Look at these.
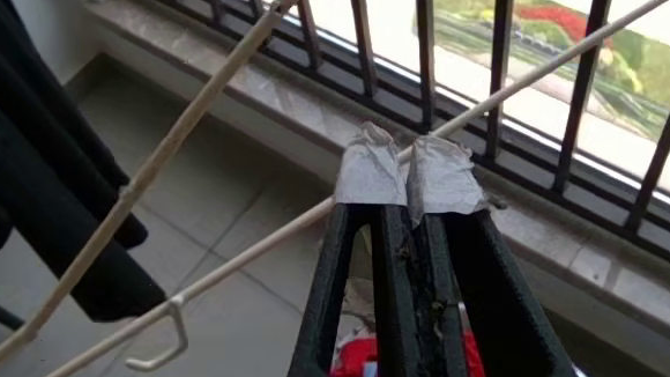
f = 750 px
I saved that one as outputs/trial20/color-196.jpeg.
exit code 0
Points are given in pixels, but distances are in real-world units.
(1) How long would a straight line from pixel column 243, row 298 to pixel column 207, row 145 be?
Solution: roughly 1.3 feet
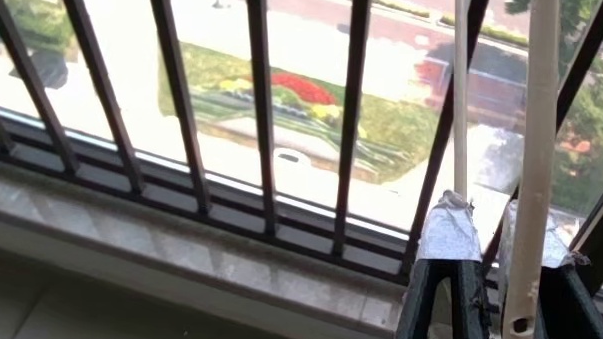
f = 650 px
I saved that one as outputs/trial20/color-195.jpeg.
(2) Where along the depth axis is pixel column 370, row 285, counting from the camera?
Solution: roughly 3.8 feet
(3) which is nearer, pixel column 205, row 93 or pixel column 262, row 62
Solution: pixel column 262, row 62
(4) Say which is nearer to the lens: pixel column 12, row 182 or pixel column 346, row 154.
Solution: pixel column 346, row 154
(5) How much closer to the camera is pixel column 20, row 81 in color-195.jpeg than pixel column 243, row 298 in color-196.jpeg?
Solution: 1.1 feet
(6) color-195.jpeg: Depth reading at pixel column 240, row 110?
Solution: roughly 3.3 feet
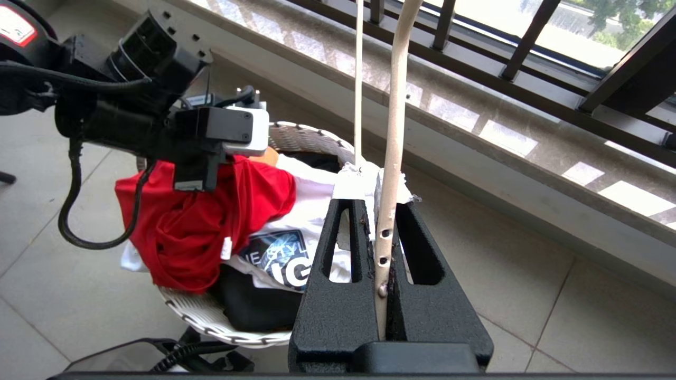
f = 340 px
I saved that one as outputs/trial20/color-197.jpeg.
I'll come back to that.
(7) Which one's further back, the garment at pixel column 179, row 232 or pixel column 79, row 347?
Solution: pixel column 79, row 347
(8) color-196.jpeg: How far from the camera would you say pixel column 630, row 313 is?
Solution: roughly 3.8 feet
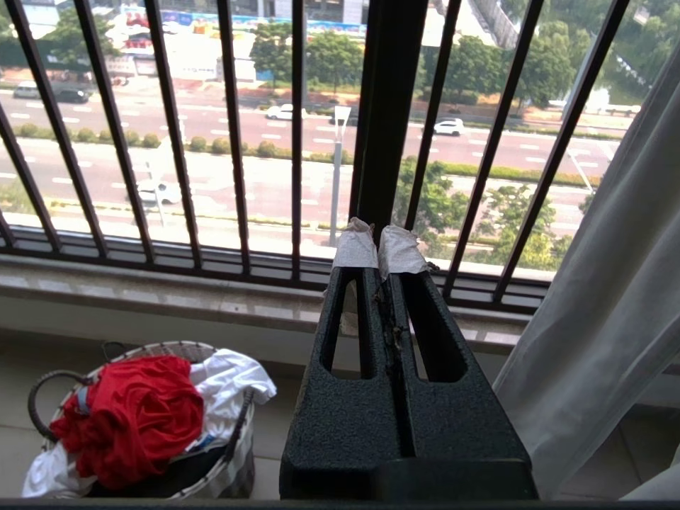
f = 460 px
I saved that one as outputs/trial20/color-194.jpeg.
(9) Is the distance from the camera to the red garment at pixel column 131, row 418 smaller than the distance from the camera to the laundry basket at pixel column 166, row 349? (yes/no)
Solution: yes
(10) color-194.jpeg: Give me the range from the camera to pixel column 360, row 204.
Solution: roughly 3.3 feet
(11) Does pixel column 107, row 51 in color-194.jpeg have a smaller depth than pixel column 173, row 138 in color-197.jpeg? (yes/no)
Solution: no
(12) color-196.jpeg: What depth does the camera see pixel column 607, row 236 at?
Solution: roughly 3.9 feet
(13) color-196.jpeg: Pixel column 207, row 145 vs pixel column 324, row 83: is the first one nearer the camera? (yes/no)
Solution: no
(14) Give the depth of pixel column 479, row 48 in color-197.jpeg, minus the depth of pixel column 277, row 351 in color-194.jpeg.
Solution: -2.1 feet
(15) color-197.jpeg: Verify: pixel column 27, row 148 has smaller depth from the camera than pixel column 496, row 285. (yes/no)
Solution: no
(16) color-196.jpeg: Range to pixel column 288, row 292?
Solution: roughly 5.0 feet
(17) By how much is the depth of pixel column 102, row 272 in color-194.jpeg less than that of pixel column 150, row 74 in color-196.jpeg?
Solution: 1.9 feet
